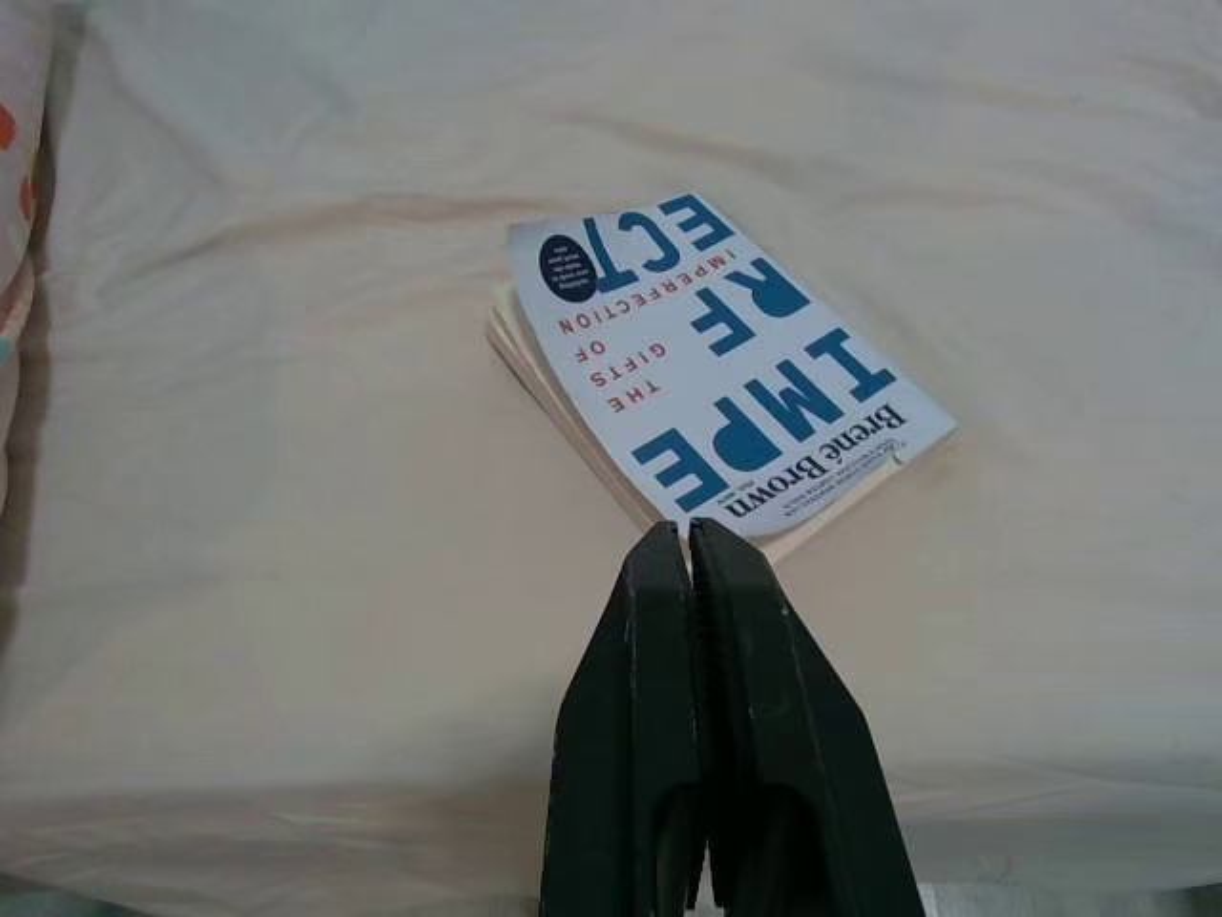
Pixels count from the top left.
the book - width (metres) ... 0.196
